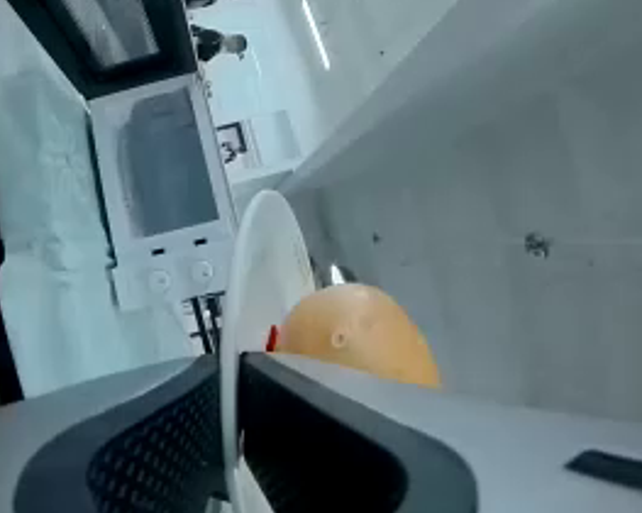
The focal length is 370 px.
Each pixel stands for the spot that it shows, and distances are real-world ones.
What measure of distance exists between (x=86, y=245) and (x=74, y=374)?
203 mm

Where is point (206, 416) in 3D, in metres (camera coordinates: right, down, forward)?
(-0.030, 0.046, 0.099)

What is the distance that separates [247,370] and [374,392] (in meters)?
0.036

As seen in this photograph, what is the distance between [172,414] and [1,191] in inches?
21.49

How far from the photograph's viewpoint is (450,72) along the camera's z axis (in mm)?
1698

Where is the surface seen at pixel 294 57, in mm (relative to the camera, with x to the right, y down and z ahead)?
(-319, -3128, 5304)

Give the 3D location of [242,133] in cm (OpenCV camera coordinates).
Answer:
(-119.0, -193.6, 548.8)

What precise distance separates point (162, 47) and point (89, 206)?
314mm

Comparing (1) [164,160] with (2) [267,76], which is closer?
(1) [164,160]

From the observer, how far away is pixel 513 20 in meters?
1.199

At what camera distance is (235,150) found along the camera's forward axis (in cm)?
551.9

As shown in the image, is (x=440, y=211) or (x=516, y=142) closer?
(x=516, y=142)

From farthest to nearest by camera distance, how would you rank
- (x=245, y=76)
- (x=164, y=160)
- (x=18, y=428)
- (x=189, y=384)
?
(x=245, y=76) → (x=164, y=160) → (x=189, y=384) → (x=18, y=428)

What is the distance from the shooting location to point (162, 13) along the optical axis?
44.6 cm

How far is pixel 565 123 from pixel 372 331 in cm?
279.1

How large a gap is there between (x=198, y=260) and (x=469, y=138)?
306.8 centimetres

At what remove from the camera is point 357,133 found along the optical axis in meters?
2.950

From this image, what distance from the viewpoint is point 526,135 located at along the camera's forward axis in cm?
257.1

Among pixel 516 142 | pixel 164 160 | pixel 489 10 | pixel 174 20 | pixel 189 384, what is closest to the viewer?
pixel 189 384

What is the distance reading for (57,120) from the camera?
18.12 inches

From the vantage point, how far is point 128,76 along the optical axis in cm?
56.3

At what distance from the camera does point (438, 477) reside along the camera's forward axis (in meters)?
0.064

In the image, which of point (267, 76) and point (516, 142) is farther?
point (267, 76)
